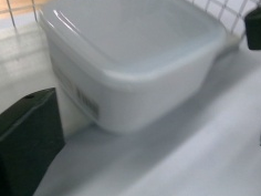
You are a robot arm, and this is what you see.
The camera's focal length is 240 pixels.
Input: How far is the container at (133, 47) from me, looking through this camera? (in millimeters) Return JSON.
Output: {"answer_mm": 164}
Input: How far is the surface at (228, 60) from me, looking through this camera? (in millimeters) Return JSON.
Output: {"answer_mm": 304}
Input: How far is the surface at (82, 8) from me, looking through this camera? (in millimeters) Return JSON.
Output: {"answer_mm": 195}
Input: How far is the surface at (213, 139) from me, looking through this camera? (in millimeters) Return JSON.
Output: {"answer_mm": 213}
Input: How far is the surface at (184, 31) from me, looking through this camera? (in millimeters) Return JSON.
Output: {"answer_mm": 184}
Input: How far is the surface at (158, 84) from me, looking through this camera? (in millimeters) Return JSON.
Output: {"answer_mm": 156}
